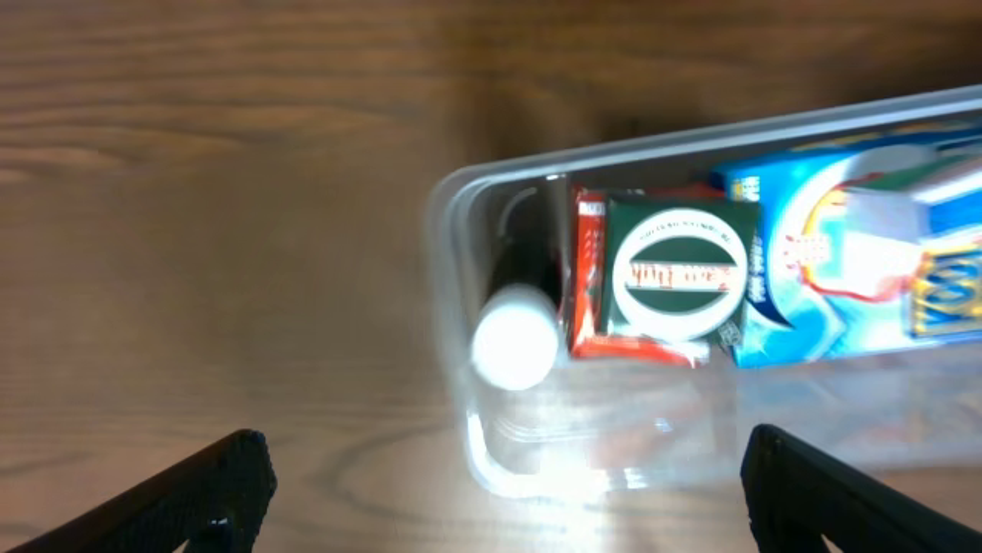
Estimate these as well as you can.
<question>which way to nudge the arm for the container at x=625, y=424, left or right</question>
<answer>right</answer>
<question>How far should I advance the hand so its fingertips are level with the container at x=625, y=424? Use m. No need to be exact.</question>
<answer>0.16 m</answer>
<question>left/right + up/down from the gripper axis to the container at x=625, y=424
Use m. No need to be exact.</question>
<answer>0.08 m right / 0.14 m down</answer>
